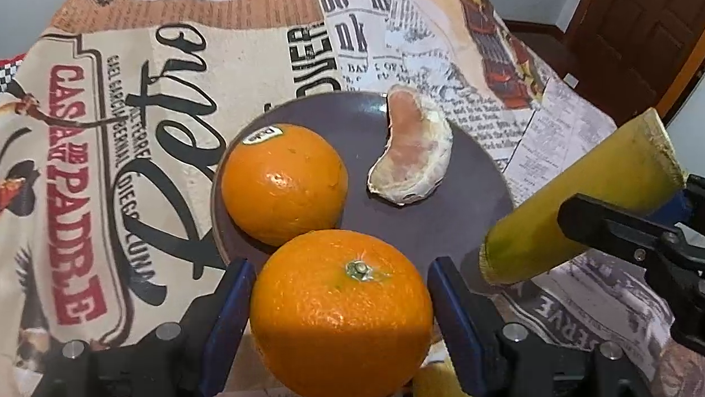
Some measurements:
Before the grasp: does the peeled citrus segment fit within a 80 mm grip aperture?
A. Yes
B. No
A.

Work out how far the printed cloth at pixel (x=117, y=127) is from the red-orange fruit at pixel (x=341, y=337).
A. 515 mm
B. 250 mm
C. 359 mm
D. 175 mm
B.

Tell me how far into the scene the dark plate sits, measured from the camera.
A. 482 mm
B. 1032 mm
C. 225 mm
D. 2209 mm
C.

